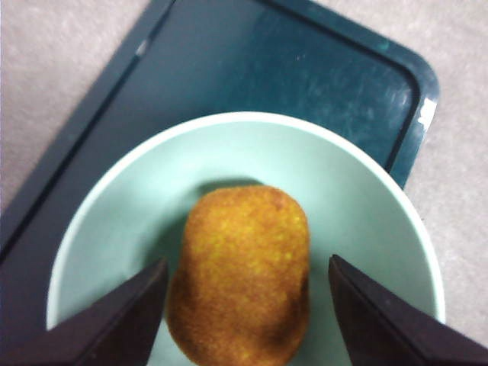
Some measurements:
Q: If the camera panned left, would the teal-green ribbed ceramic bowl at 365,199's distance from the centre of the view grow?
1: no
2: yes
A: 2
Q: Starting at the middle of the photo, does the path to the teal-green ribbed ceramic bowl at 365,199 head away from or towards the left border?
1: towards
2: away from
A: 2
